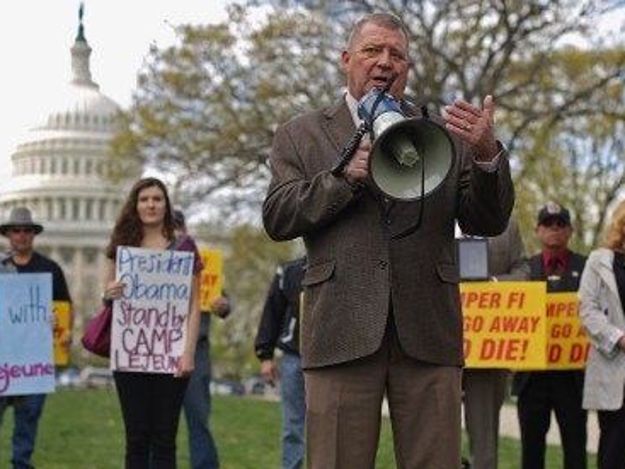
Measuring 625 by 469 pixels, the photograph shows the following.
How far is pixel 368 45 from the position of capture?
4827 millimetres

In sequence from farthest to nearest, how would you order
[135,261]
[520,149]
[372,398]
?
[520,149]
[135,261]
[372,398]

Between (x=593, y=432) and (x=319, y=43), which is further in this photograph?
(x=319, y=43)

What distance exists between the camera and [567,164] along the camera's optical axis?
44.8 meters

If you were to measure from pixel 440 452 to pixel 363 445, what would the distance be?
0.25m

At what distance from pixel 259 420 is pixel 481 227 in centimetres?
1739

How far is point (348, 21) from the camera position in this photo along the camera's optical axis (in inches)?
1190

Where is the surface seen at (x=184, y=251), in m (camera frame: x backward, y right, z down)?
(-8.89, -0.78, 0.10)

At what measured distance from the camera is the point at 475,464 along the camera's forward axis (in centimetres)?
922

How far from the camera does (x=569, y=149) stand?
144 feet

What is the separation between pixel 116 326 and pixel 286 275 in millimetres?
2585

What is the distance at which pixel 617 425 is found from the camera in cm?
885

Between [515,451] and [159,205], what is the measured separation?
852cm

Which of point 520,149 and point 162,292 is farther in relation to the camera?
point 520,149

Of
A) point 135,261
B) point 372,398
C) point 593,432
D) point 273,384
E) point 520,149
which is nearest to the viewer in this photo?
point 372,398

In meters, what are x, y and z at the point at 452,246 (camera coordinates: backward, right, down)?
(-4.96, 0.48, 0.04)

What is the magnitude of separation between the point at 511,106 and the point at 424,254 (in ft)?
89.1

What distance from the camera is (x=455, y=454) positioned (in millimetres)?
4823

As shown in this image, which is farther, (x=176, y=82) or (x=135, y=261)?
(x=176, y=82)

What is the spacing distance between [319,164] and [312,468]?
1018 millimetres

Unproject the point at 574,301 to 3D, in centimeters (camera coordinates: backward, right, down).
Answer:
(-996, 180, 46)

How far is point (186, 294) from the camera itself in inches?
353

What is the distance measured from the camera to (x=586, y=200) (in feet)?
146
